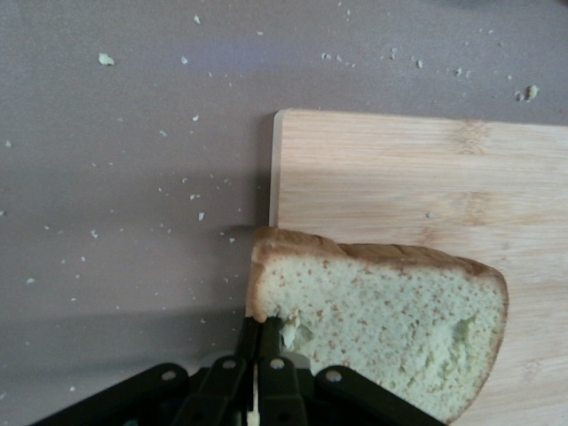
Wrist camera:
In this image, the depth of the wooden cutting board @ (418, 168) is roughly 0.17 m.
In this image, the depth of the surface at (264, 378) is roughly 0.11 m.
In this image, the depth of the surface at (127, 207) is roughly 0.15 m.
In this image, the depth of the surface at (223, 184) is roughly 0.16 m.
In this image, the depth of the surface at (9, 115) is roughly 0.14 m.
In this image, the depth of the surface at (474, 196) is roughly 0.18 m.
